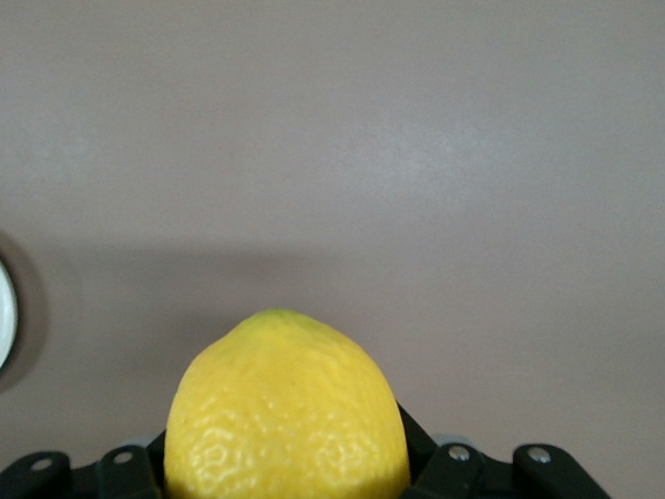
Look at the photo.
At what distance from the camera does the point at column 330, row 176 appear?
Approx. 0.418 meters.
How far away from the viewer does the point at column 186, row 53 sit?
Approx. 0.406 meters.
Give me the range from the camera to the point at column 79, row 364.
Approx. 0.445 meters.
Not the pixel distance, the real one: how far is the point at column 330, row 176 from the point at column 48, row 196?
Approx. 0.285 meters.
Along the viewing direction, how far away is the point at column 574, row 118?
Approx. 0.408 meters.
Compute the depth of the point at column 124, row 350 in camera coordinates.
Approx. 0.443 meters.
